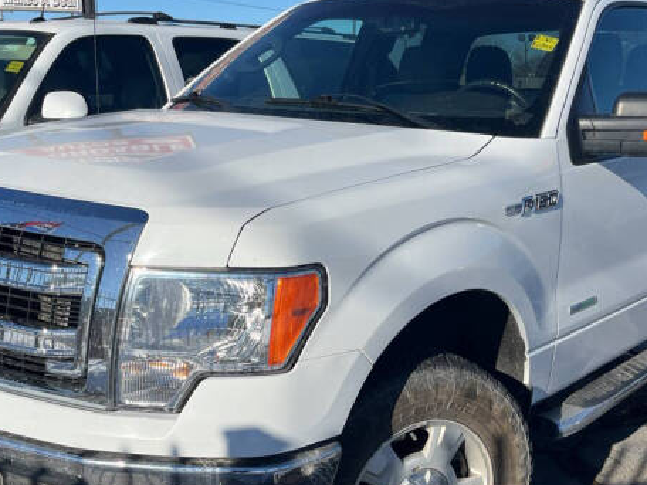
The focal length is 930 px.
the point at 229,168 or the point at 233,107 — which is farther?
the point at 233,107

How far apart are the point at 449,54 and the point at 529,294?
1.10 m

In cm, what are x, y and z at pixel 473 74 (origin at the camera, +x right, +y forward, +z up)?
(56, 350, 63)

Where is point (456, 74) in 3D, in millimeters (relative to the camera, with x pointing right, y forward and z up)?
(501, 3516, 633)

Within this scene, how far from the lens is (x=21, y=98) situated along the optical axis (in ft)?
18.1

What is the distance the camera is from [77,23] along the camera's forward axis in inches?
239

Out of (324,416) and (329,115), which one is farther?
(329,115)

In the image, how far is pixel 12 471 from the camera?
90.5 inches

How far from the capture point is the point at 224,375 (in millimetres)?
2195

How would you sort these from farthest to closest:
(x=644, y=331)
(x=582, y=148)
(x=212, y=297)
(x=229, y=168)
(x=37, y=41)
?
(x=37, y=41) > (x=644, y=331) > (x=582, y=148) > (x=229, y=168) > (x=212, y=297)

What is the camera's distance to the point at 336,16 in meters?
4.18

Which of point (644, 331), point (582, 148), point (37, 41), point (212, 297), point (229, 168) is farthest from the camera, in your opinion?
point (37, 41)

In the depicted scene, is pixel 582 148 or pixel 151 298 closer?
pixel 151 298

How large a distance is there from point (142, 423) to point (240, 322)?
335 mm

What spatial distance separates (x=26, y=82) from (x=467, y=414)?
153 inches

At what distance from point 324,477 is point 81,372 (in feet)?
2.12

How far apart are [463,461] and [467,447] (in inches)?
2.9

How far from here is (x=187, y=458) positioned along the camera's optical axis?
2178 millimetres

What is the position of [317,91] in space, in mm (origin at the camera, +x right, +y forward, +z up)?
(-24, 3715, 597)

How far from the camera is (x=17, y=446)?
2.31 meters

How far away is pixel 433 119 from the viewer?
3.26 m

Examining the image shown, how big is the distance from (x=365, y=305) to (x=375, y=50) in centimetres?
176

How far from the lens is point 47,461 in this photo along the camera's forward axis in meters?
2.25
